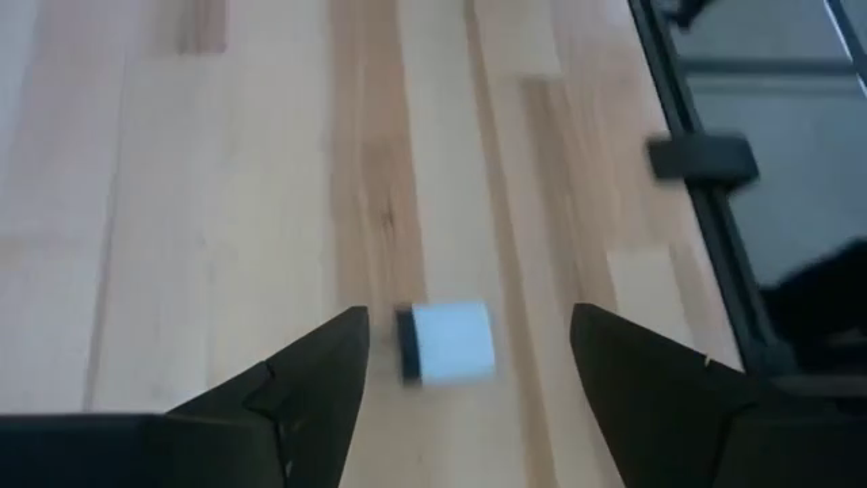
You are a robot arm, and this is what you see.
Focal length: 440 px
Before I do anything, I need to know how wide the small white cube-like plug at pixel (447,339) is. Measure in m. A rough figure will do. Reply in plain English.

Maybe 0.04m.

How far away from the viewer does the small white cube-like plug at pixel (447,339) sit? Measure in m. A rough figure will do. Reply in plain English.

Roughly 0.16m from the viewpoint.

